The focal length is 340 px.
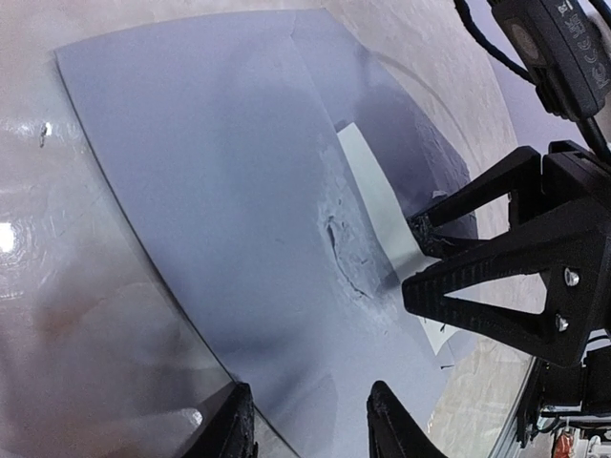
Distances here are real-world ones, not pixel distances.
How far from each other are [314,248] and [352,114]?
71 millimetres

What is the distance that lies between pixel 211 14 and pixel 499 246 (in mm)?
136

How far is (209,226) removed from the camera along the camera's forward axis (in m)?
0.10

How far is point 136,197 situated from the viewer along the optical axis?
3.32 inches

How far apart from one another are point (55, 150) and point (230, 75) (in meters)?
0.07

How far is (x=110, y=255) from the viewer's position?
78mm

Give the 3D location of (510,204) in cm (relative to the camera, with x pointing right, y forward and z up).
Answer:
(10.4, 15.0, 1.3)

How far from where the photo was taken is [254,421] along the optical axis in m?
0.09

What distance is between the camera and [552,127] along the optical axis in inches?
16.80

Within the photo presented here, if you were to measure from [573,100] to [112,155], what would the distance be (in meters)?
0.14

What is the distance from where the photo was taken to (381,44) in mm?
190

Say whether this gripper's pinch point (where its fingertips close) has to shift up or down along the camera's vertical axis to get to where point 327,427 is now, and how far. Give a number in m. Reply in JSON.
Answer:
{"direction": "down", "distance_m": 0.026}

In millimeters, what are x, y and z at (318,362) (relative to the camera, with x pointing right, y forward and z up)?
(4, 117, -48)

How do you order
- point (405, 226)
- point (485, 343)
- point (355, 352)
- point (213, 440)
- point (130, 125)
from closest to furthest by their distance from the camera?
1. point (213, 440)
2. point (130, 125)
3. point (355, 352)
4. point (405, 226)
5. point (485, 343)

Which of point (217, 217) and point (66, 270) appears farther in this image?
point (217, 217)

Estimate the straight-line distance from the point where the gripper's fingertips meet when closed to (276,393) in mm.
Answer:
15

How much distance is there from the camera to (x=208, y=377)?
0.295 ft

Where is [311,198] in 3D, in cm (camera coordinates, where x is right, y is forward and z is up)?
(0.2, 12.6, 1.1)

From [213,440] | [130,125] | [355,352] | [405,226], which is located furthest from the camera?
[405,226]

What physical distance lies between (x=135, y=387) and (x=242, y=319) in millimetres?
39

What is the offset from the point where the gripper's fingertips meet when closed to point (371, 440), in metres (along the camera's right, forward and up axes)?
(0.018, -0.008, -0.012)

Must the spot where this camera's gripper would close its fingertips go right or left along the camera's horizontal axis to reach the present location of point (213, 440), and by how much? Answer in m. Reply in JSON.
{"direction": "left", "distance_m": 0.022}

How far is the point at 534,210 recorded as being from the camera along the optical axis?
145mm

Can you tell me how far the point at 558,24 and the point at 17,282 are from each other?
16.9cm

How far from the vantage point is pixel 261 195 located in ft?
0.37

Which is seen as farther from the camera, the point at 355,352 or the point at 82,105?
the point at 355,352

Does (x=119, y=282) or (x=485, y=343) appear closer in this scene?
(x=119, y=282)
